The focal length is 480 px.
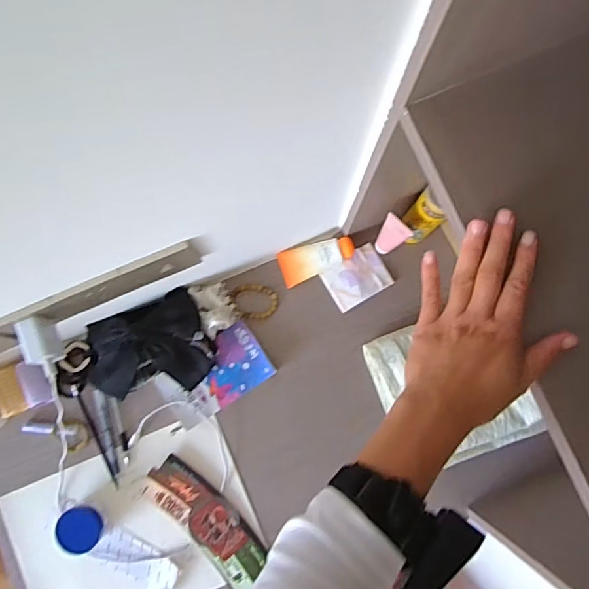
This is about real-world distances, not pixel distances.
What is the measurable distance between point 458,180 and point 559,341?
14.4 centimetres

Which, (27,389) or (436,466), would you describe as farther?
(27,389)

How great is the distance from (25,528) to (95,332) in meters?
0.312

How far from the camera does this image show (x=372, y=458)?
321 millimetres

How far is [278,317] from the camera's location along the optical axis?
2.539ft

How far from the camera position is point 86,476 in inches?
28.38

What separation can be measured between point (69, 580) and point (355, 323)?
1.915 feet

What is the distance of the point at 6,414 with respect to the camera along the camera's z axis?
2.322 ft

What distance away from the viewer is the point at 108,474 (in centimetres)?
72.6

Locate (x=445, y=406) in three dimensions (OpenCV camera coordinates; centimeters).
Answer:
(10.5, 7.9, 33.9)

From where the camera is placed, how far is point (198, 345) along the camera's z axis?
712mm

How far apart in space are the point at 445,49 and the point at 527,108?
0.105 meters

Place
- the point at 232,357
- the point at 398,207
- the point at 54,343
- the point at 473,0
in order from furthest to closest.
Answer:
the point at 232,357 > the point at 398,207 > the point at 54,343 > the point at 473,0

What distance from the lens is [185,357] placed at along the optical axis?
0.714 m

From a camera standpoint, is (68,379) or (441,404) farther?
(68,379)

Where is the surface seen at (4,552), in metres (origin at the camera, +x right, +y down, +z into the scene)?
(-0.439, 0.391, 0.701)

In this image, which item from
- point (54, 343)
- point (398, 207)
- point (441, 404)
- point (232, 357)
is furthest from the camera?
point (232, 357)

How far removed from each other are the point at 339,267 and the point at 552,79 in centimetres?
41.6

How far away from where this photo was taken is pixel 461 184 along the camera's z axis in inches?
15.53

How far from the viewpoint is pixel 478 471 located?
73.4cm

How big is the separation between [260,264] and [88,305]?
28.3 centimetres

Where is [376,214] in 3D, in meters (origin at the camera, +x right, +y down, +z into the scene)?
(0.115, -0.112, 0.690)

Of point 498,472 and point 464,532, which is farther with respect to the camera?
point 498,472
